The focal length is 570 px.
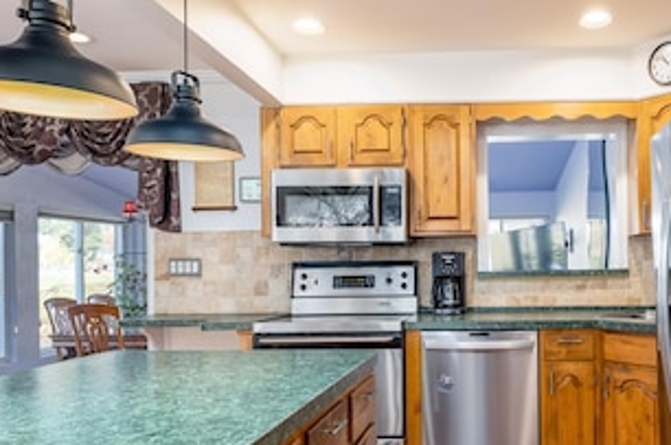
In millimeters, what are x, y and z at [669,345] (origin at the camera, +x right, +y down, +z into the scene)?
(1113, 408, 1655)

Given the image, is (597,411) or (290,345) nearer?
(597,411)

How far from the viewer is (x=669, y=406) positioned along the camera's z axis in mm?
1668

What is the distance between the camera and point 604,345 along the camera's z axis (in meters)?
2.58

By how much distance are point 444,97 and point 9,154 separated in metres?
2.76

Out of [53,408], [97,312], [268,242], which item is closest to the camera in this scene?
[53,408]

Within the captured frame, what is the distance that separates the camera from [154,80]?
13.2 feet

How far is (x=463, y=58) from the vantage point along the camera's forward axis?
338cm

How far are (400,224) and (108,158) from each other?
6.40ft

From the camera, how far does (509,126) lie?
11.2 feet

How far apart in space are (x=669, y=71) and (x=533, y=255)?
1.31 metres

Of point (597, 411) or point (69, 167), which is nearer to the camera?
point (597, 411)

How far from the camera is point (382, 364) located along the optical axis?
2889 millimetres

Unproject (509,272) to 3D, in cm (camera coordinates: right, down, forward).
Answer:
(110, 31, 336)

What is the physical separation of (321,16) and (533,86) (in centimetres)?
125

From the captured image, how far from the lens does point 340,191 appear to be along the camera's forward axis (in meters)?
3.31

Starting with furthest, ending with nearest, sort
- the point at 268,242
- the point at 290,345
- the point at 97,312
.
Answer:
the point at 97,312 → the point at 268,242 → the point at 290,345

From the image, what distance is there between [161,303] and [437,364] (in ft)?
6.37

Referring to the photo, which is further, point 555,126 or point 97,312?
point 97,312

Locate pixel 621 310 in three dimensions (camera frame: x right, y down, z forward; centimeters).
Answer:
(169, 51, 301)

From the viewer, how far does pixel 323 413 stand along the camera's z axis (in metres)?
1.37

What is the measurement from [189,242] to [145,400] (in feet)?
8.66

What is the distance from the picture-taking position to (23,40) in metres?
1.46
